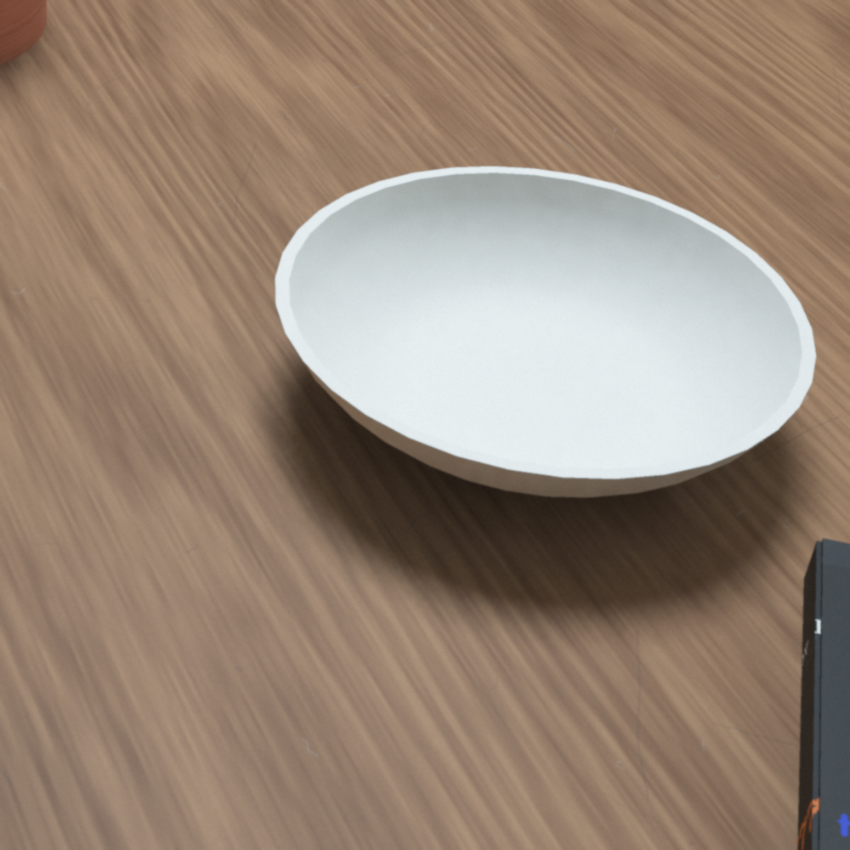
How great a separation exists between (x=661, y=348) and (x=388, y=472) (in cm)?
8.1

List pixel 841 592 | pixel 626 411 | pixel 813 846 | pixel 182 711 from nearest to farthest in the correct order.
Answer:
pixel 813 846
pixel 182 711
pixel 841 592
pixel 626 411

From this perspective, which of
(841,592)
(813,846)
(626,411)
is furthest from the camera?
(626,411)

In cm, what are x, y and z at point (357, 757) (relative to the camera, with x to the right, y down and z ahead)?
(-1.2, 5.9, 30.3)

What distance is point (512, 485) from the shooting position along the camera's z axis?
0.34 metres

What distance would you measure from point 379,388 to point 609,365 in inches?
2.27

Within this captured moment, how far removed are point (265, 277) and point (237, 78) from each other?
106 millimetres

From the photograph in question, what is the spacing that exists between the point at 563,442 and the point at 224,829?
0.415 ft

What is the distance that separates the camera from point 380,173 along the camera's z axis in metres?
0.47

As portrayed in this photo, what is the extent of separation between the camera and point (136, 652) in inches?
12.47

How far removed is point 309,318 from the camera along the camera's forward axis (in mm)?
376

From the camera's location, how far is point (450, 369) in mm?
392

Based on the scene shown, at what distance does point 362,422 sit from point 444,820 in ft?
0.29

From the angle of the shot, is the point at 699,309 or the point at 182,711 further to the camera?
the point at 699,309

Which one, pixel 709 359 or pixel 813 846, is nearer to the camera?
pixel 813 846

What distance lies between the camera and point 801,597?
1.145 feet

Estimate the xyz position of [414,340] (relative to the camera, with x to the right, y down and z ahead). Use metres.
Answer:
(-0.002, -0.020, 0.399)

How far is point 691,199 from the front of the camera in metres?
0.47

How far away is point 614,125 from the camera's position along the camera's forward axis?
50.5 cm

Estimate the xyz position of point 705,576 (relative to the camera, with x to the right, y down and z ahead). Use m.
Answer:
(0.058, 0.031, 0.351)

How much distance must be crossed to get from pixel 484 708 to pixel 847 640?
0.233 feet

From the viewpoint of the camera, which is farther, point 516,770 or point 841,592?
point 841,592

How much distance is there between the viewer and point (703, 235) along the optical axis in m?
0.41
